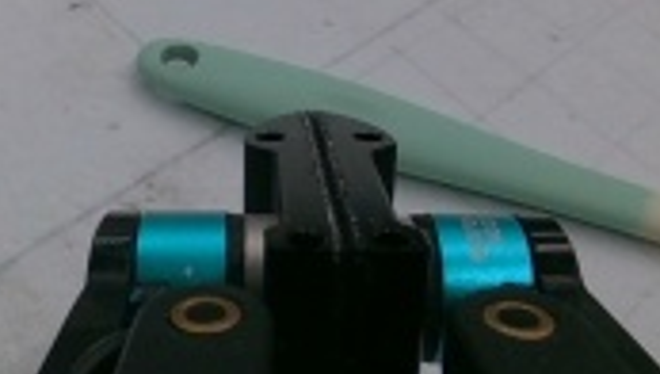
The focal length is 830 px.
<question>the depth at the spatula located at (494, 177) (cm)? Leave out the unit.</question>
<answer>17.1</answer>
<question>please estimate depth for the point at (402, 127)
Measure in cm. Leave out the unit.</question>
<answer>17.3</answer>
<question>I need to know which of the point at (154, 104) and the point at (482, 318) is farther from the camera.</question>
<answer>point at (154, 104)</answer>
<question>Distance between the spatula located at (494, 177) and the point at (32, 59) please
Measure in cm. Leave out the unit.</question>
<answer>9.8</answer>
